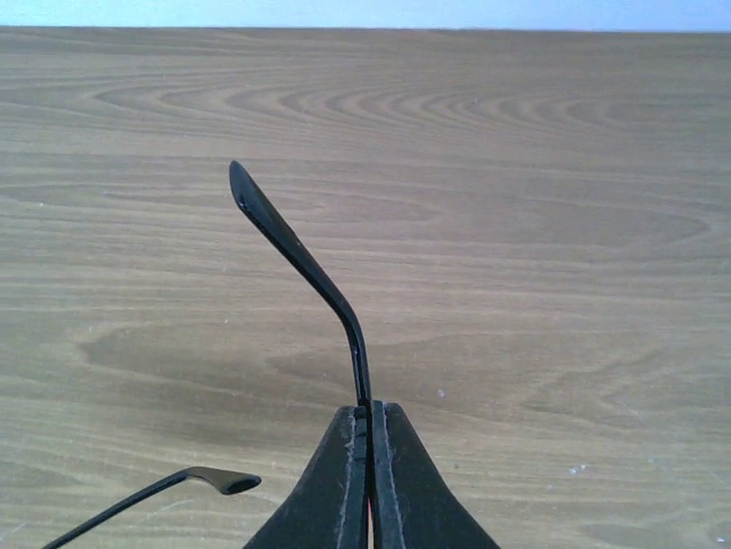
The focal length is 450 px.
[request] Compute the depth of point [123, 158] in camera coordinates.
A: 130 mm
B: 193 mm
C: 87 mm
D: 288 mm
[reply] D: 288 mm
[request] Compute the depth of point [588, 406] in camera coordinates.
A: 343 mm
B: 229 mm
[reply] B: 229 mm
[request] Compute the depth of point [659, 319] in camera coordinates.
A: 114 mm
B: 240 mm
[reply] B: 240 mm
[request] Compute the depth of point [356, 87] in camera coordinates.
A: 294 mm
B: 493 mm
C: 826 mm
D: 1385 mm
[reply] A: 294 mm
[request] Compute the depth of point [391, 245] in camera coordinates.
A: 186 mm
B: 260 mm
[reply] B: 260 mm
[request] Compute the depth of point [352, 444] in camera coordinates.
A: 35 mm
B: 75 mm
C: 109 mm
D: 51 mm
[reply] B: 75 mm
